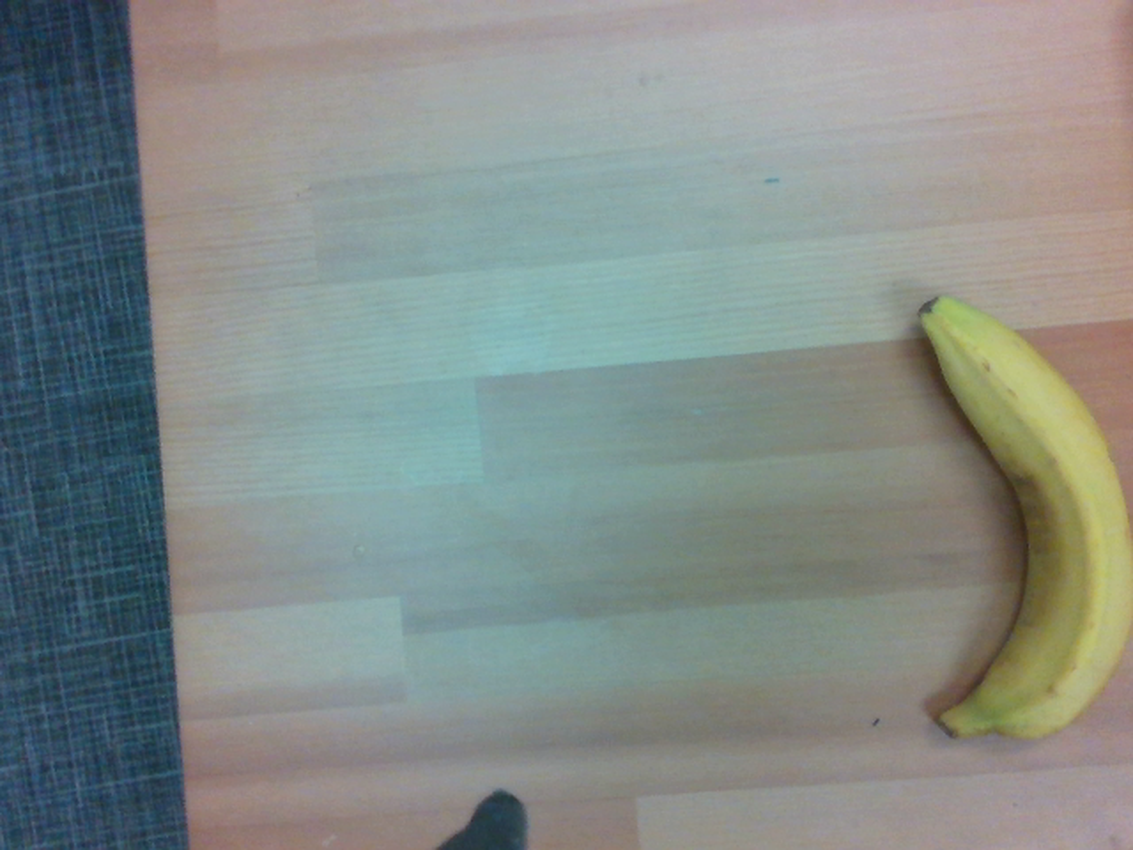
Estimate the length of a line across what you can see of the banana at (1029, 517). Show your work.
Actual size ~ 14.4 cm
Edge pixels: (1023, 339), (1038, 735)
Size in pixels = sqrt((1038 - 1023)**2 + (735 - 339)**2) = 396 px
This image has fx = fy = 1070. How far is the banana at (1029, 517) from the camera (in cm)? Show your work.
Distance = focal length * actual size / size in pixels = 1070 * 14.4 / 396 = 38.9 cm
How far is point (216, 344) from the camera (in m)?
0.436
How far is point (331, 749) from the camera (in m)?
0.427
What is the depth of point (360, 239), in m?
0.435
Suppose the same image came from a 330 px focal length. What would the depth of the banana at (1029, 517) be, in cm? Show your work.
Distance = focal length * actual size / size in pixels = 330 * 14.4 / 396 = 12.0 cm
